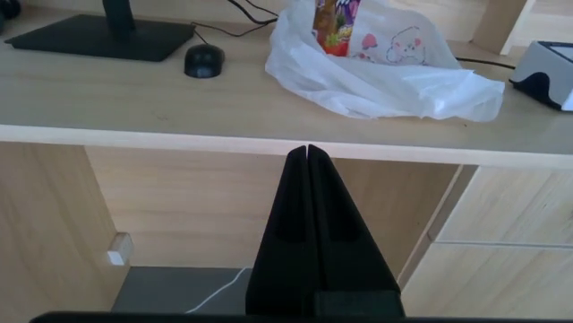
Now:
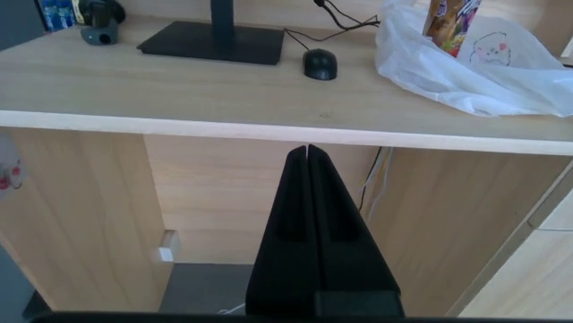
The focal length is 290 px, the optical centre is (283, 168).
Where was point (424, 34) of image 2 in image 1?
[312, 27]
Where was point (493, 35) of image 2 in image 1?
[410, 30]
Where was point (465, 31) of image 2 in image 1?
[350, 24]
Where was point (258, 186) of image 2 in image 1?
[205, 188]
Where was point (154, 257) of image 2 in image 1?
[101, 261]
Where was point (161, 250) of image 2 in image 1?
[110, 254]
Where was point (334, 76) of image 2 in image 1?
[216, 74]
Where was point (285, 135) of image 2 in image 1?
[109, 139]
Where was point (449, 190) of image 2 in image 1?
[373, 196]
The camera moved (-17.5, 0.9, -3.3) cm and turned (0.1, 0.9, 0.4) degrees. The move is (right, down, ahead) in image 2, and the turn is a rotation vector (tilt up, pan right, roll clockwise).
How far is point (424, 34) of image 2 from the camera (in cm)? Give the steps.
Same point in image 1: (312, 27)
Lens distortion: small
With the camera's turn undone = (312, 27) rotated by (-0.1, -0.9, -0.4) degrees = (306, 28)
Shift in x = 306 - 424 = -118 px
Pixels from centre = 306 - 283 = 23 px
Depth = (focal length * move right - pixels from centre * move ahead) / shift = (290 * (-17.5) - 23 * (-3.3)) / (-118) = (-5075 - (-75.9)) / (-118) = -4999.1 / (-118) = 42.4 cm
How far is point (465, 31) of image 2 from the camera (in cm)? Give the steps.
Same point in image 1: (350, 24)
Lens distortion: small
With the camera's turn undone = (350, 24) rotated by (-0.1, -0.9, -0.4) degrees = (344, 25)
Shift in x = 344 - 465 = -121 px
Pixels from centre = 344 - 283 = 61 px
Depth = (focal length * move right - pixels from centre * move ahead) / shift = (290 * (-17.5) - 61 * (-3.3)) / (-121) = (-5075 - (-201.3)) / (-121) = -4873.7 / (-121) = 40.3 cm
